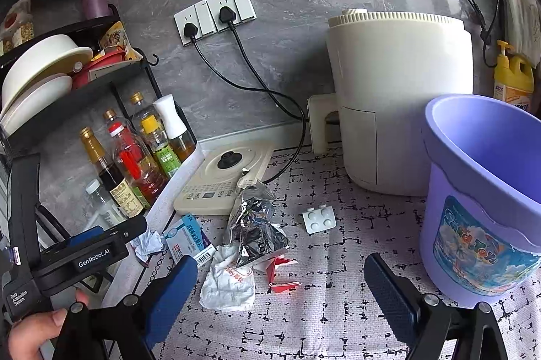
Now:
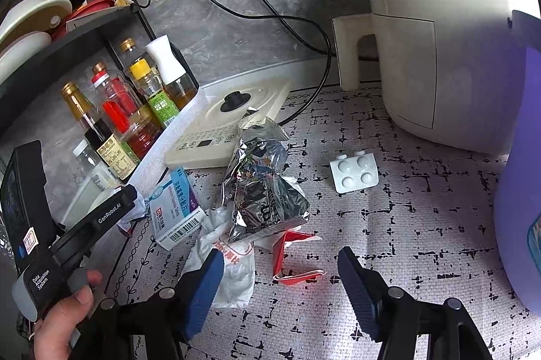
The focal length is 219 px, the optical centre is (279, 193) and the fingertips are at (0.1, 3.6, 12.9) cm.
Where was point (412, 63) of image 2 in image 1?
[360, 141]
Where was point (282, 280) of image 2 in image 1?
[273, 290]
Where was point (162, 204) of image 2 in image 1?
[179, 242]
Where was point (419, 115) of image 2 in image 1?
[366, 175]
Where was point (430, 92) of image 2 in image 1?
[372, 159]
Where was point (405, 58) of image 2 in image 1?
[356, 137]
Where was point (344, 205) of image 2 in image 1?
[312, 241]
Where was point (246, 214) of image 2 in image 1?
[248, 248]
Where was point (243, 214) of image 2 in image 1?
[247, 249]
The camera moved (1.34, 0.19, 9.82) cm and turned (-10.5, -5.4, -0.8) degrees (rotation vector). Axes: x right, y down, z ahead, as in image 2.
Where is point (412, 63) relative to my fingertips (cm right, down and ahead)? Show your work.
In image 1: (360, 141)
Lens distortion: too large to triangulate
Estimated depth ≈ 14.3 cm
Right of the camera ≈ 12.0 cm
Down from the camera ≈ -11.7 cm
From the fingertips = (right, down, depth) − fingertips = (12.0, -11.7, 14.3) − (0.1, 3.6, 12.9) = (11.9, -15.3, 1.4) cm
Between the fingers? no
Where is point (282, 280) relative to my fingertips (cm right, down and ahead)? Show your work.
In image 1: (273, 290)
Lens distortion: too large to triangulate
Estimated depth ≈ 15.7 cm
Right of the camera ≈ 0.3 cm
Down from the camera ≈ 6.6 cm
From the fingertips = (right, down, depth) − fingertips = (0.3, 6.6, 15.7) − (0.1, 3.6, 12.9) = (0.2, 3.0, 2.8) cm
Between the fingers? no
